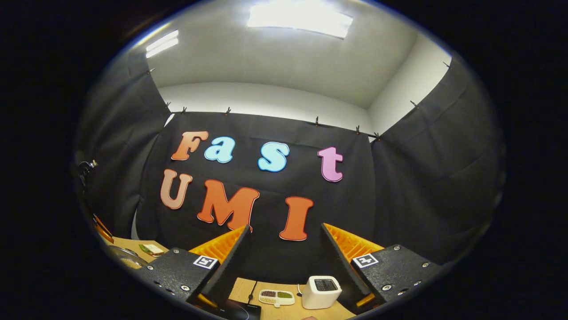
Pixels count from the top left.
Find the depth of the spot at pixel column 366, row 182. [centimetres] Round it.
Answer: around 82 cm
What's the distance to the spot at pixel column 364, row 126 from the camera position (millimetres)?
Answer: around 2007 mm
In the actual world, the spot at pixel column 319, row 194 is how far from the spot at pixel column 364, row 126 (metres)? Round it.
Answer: around 1.96 m
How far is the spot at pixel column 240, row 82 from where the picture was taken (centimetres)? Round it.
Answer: around 191 cm
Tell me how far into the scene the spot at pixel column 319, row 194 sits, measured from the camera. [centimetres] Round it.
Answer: around 76 cm
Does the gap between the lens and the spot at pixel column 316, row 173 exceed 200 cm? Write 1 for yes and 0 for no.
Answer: 0
